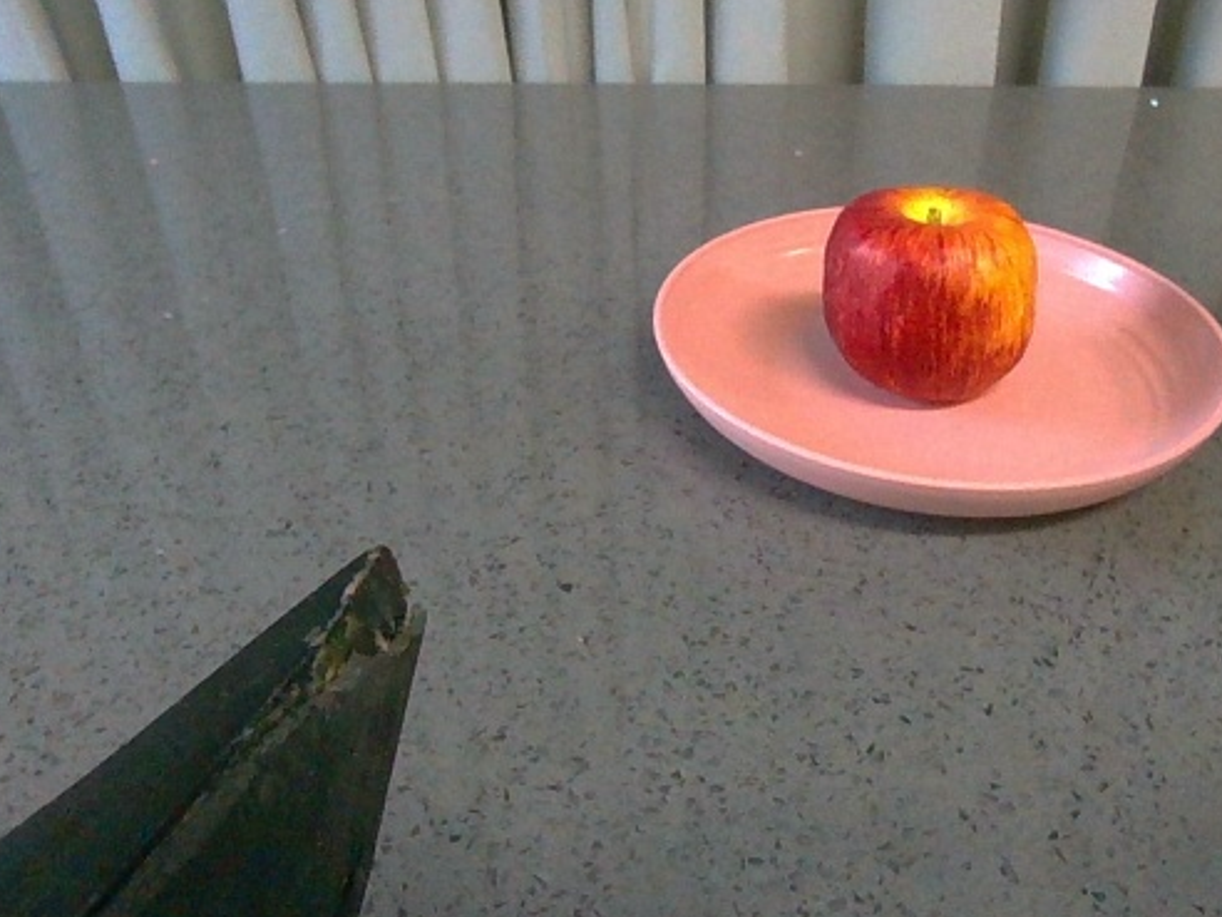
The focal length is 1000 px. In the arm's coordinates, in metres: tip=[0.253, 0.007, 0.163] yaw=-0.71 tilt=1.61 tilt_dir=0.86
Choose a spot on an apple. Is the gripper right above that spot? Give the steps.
Apple: at (927, 289)
Spot straight below the gripper: below the image
Gap right in the image ≈ 0.057 m
Gap up in the image ≈ 0.190 m
Image right, in the arm's axes = (cos(yaw), sin(yaw)) = (cos(-0.71), sin(-0.71)) = (0.758, -0.652)
Image up, in the arm's axes = (-sin(yaw), cos(yaw)) = (0.652, 0.758)
Move = gap right × image right + gap up × image up = 0.057 × (0.758, -0.652) + 0.190 × (0.652, 0.758) = (0.167, 0.107) m
New position = tip + move = (0.253, 0.007) + (0.167, 0.107) = (0.420, 0.114) m
Length of the move = √(0.167² + 0.107²) = 0.198 m
Lined up (within 0.02 m)? 0.198 ≥ 0.02, so no
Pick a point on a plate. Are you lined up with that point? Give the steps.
Plate: at (1121, 386)
Spot straight below the gripper: below the image
Gap right in the image ≈ 0.134 m
Gap up in the image ≈ 0.213 m
Image right, in the arm's axes = (cos(yaw), sin(yaw)) = (cos(-0.71), sin(-0.71)) = (0.758, -0.652)
Image up, in the arm's axes = (-sin(yaw), cos(yaw)) = (0.652, 0.758)
Move = gap right × image right + gap up × image up = 0.134 × (0.758, -0.652) + 0.213 × (0.652, 0.758) = (0.240, 0.074) m
New position = tip + move = (0.253, 0.007) + (0.240, 0.074) = (0.493, 0.081) m
Length of the move = √(0.240² + 0.074²) = 0.251 m
Lined up (within 0.02 m)? 0.251 ≥ 0.02, so no
